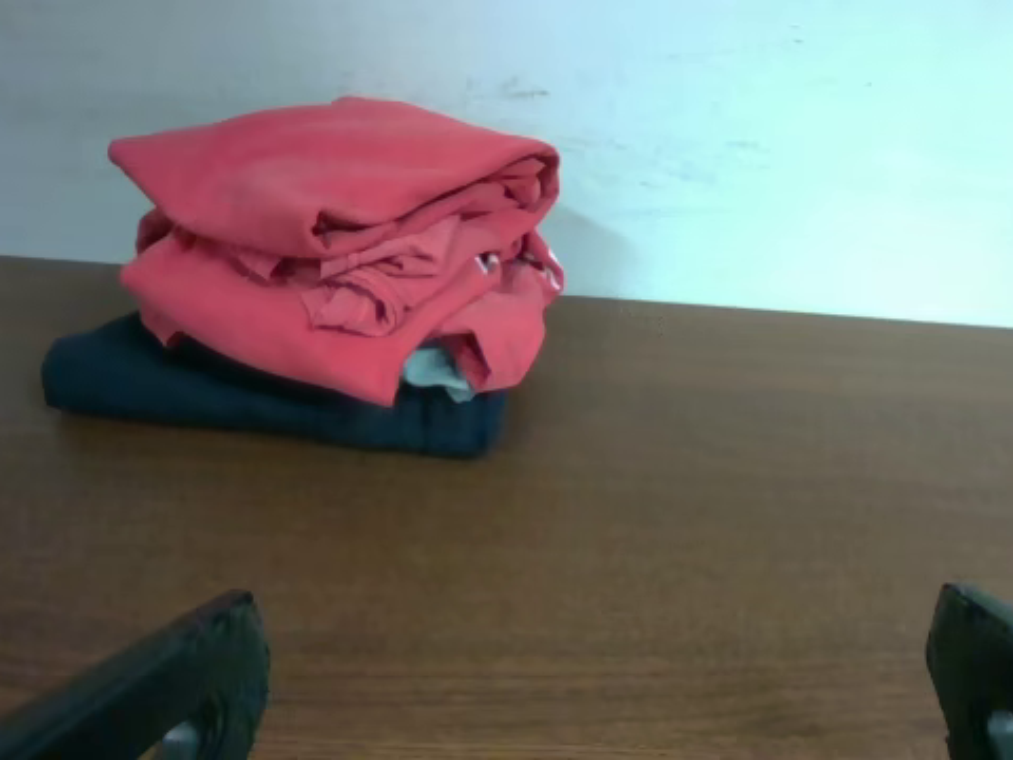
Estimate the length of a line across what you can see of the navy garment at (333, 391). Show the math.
Real span ≈ 27.3 cm
Endpoints: (44, 356), (503, 412)
Apparent span = √((503 − 44)² + (412 − 356)²) = 462 px
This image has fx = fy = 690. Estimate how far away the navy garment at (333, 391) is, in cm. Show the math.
Depth = focal length × real span ÷ apparent span = 690 × 27.3 ÷ 462 = 40.8 cm
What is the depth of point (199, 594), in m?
0.303
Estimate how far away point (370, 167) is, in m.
0.386
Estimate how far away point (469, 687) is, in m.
0.276
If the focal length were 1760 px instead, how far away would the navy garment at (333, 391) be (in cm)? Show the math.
Depth = focal length × real span ÷ apparent span = 1760 × 27.3 ÷ 462 = 104.0 cm
